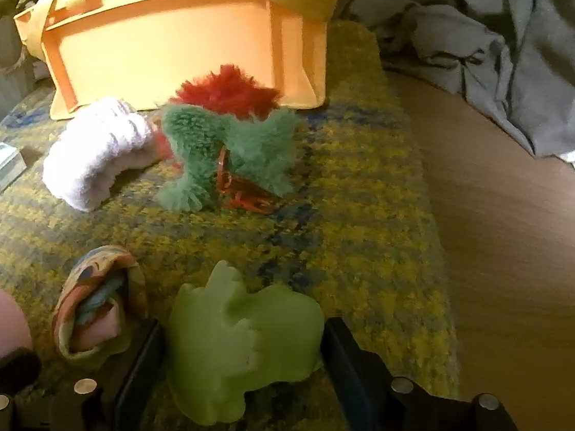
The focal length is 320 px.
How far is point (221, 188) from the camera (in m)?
0.16
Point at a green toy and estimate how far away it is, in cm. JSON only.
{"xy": [243, 342], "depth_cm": 9.4}
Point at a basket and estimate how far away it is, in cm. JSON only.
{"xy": [185, 23], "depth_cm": 20.4}
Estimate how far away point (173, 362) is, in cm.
10.8
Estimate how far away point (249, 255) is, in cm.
16.1
